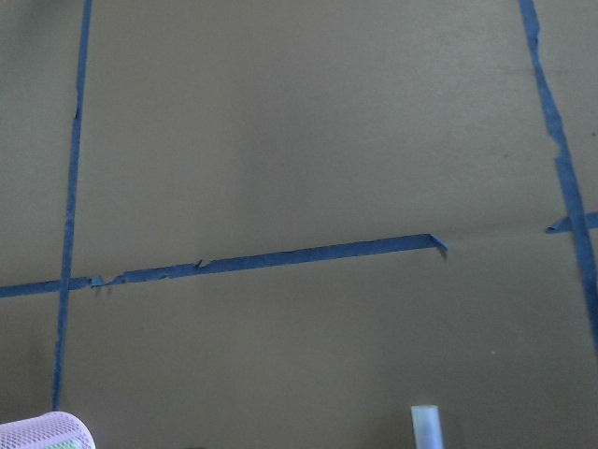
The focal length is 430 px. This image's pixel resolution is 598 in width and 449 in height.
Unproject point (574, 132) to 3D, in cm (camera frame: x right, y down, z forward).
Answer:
(18.5, -6.1, 29.1)

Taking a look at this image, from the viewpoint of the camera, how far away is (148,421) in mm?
326

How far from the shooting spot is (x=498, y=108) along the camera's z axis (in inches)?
12.16

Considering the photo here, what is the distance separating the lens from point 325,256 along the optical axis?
1.044 ft

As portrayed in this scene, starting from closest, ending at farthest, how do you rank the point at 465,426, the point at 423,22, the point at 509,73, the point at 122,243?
the point at 465,426, the point at 509,73, the point at 423,22, the point at 122,243

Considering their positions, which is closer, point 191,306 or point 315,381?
point 315,381

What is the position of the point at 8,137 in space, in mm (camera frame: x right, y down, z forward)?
(-300, -89, 443)

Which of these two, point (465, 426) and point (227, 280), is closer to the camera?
point (465, 426)

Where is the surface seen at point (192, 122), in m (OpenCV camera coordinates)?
(-0.096, -0.089, 0.382)

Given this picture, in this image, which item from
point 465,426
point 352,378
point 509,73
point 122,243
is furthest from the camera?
point 122,243

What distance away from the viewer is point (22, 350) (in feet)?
1.227

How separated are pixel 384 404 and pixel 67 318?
0.887ft

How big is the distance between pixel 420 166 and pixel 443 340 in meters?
0.122

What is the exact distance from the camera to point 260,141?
35.8 centimetres

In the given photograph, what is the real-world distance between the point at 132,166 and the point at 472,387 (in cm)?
32.3

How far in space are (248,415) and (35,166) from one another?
316mm

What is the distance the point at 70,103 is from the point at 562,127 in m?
0.433

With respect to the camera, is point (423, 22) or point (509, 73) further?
point (423, 22)

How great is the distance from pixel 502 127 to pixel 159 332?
299 millimetres

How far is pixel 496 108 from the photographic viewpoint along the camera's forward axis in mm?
309

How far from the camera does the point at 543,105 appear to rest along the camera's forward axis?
0.301 metres

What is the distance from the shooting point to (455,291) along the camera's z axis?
0.943 feet

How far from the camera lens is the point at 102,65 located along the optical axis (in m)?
0.430
